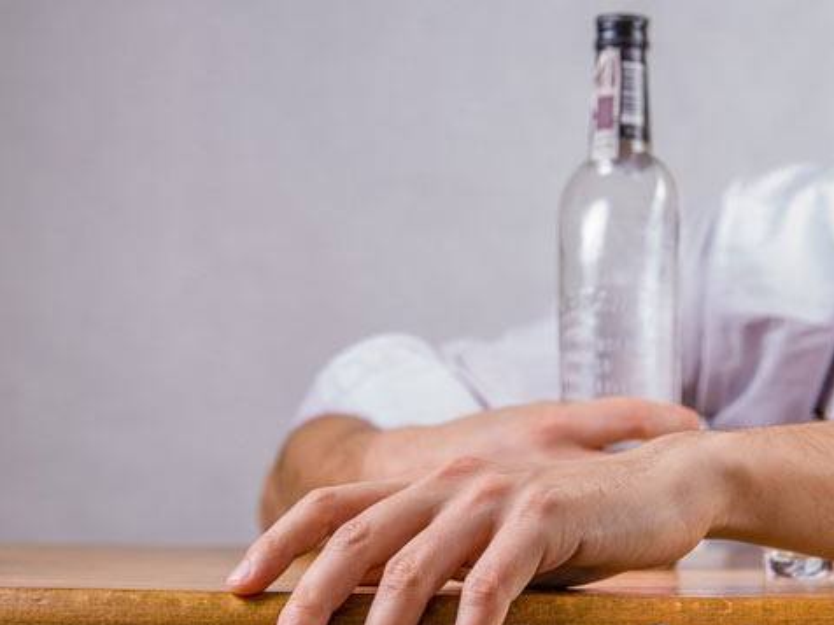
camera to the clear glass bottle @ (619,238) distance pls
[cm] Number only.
163
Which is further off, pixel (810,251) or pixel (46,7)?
pixel (46,7)
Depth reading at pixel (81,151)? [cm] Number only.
244
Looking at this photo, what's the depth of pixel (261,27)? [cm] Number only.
244
